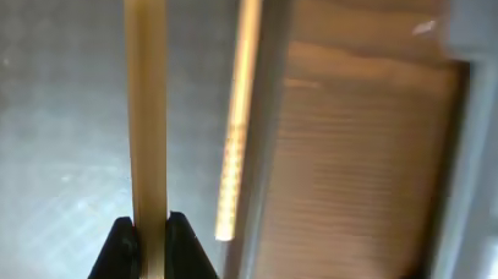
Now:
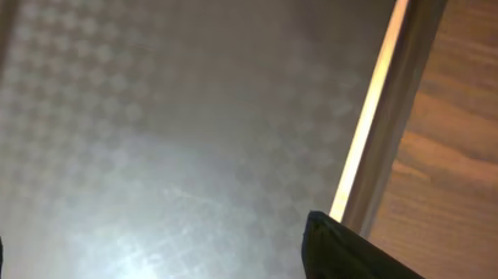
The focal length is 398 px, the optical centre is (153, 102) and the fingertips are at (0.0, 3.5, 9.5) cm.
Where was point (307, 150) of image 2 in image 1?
[190, 86]
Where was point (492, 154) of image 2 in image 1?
[376, 48]
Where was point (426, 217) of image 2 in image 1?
[323, 127]
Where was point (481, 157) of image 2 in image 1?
[366, 53]
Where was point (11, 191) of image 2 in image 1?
out of view
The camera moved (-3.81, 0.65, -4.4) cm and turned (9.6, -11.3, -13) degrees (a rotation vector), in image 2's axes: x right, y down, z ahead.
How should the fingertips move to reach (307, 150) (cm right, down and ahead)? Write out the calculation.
Match in image 1: (190, 86)
Lens distortion: small
Corrected for the turn = (190, 86) rotated by (-9.6, 11.3, 13) degrees = (267, 172)
Parallax in x = 267 - 307 = -40 px
Pixels from centre = 267 - 153 = 114 px
Depth = (focal length * move right - pixels from centre * move ahead) / parallax = (398 * (-3.81) - 114 * (-4.4)) / (-40) = (-1516.38 - (-501.6)) / (-40) = -1014.78 / (-40) = 25.4 cm
Right of the camera = (x - centre x) * depth / focal length = (307 - 153) * 25.4 / 398 = 9.8 cm
Down from the camera = (y - centre y) * depth / focal length = (150 - 102) * 25.4 / 398 = 3.1 cm
Offset = (right, down, depth) - fingertips = (9.8, 3.1, 25.4) - (0.0, 3.5, 9.5) = (9.8, -0.4, 15.9) cm
Between the fingers? no
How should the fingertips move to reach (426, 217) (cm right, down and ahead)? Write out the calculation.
Match in image 1: (323, 127)
Lens distortion: small
Corrected for the turn = (323, 127) rotated by (-9.6, 11.3, 13) degrees = (413, 256)
Parallax in y = 256 - 217 = 39 px
Pixels from centre = 256 - 102 = 154 px
Depth = (focal length * move down - pixels from centre * move ahead) / parallax = (398 * 0.65 - 154 * (-4.4)) / 39 = (258.7 - (-677.6)) / 39 = 936.3 / 39 = 24.0 cm
Right of the camera ≈ 16.7 cm
Down from the camera ≈ 7.0 cm
Offset = (right, down, depth) - fingertips = (16.7, 7.0, 24.0) - (0.0, 3.5, 9.5) = (16.7, 3.5, 14.5) cm
Between the fingers? no
